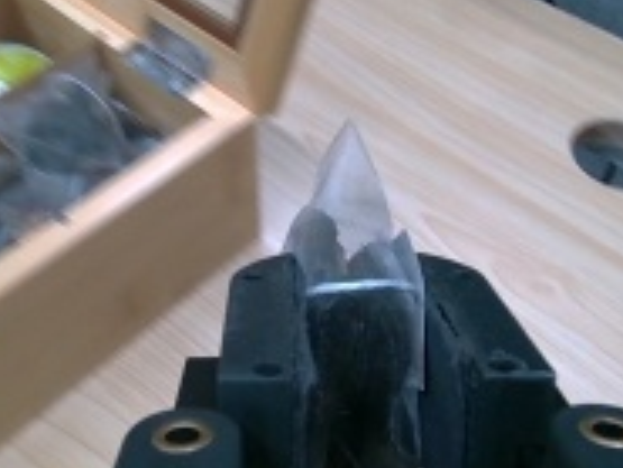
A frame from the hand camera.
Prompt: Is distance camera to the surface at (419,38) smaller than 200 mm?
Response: No.

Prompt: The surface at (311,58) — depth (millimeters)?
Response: 410

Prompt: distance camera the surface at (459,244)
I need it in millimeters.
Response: 333

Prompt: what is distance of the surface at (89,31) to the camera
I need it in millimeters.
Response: 300

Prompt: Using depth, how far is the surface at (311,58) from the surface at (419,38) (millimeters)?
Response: 64

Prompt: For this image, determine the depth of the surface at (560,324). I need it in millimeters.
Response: 307

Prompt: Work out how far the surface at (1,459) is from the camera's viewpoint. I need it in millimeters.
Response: 262

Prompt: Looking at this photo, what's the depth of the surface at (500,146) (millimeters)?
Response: 372

